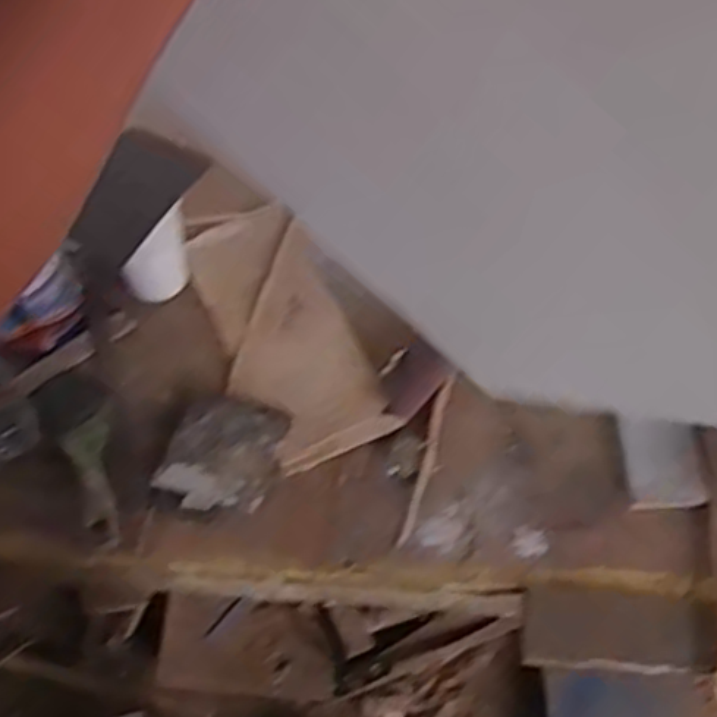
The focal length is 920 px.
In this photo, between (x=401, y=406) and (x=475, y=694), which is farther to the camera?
(x=475, y=694)

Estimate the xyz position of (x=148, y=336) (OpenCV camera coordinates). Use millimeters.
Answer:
(-206, -20, 926)

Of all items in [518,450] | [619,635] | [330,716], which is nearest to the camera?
[619,635]

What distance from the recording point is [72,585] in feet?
4.807

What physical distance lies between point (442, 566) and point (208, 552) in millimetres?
205

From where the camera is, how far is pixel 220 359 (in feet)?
2.975

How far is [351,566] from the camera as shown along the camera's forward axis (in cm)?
78.7

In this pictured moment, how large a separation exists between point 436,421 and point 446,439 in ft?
0.067

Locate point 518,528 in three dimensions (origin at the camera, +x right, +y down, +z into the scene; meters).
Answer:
(0.142, 0.152, 0.801)

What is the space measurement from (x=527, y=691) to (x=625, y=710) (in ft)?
0.541

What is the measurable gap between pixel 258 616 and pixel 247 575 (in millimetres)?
726

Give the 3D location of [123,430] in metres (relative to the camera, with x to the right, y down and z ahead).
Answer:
(-0.217, 0.068, 0.863)

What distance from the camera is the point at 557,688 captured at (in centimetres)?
143.4

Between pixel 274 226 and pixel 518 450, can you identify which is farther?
pixel 274 226

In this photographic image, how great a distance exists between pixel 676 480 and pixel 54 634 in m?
1.069

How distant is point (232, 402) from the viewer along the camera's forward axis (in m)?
0.875

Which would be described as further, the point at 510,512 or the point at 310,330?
the point at 310,330

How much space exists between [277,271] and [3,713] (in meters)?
0.957

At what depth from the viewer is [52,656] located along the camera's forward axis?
146.5cm

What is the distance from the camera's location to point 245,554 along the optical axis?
0.804 m

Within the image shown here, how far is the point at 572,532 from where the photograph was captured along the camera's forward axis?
2.614ft

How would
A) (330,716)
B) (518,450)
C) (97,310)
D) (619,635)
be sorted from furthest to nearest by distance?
(330,716), (97,310), (518,450), (619,635)

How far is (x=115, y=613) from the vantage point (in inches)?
57.62
